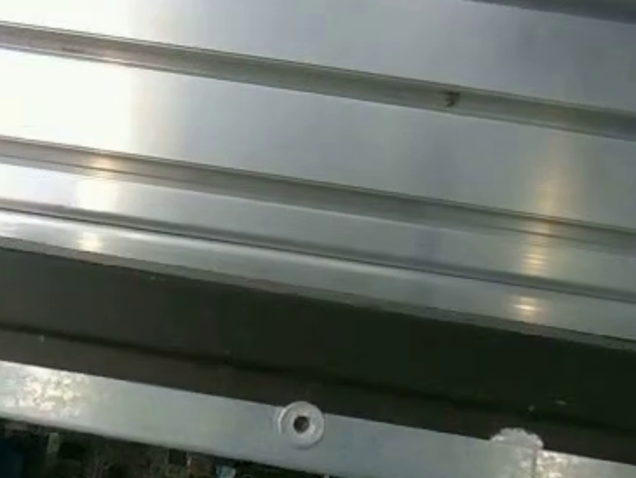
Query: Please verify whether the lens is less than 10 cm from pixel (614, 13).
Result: no
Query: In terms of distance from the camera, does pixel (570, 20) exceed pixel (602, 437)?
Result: yes
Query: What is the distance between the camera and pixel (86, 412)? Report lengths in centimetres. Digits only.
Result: 7.2
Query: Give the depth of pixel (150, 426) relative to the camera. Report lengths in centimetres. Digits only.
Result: 7.2
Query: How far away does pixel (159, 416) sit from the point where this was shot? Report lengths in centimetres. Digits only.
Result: 7.2
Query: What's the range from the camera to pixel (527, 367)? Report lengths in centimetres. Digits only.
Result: 7.5
